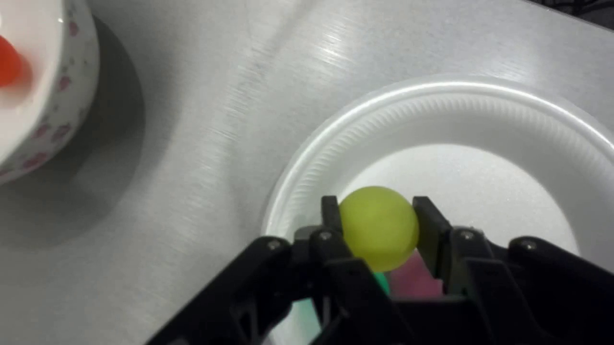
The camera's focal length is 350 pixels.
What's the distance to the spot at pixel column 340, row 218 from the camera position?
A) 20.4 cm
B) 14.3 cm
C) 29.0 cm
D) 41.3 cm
B) 14.3 cm
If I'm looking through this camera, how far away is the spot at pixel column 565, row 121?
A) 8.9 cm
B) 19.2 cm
B) 19.2 cm
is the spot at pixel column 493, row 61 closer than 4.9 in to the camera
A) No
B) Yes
A) No
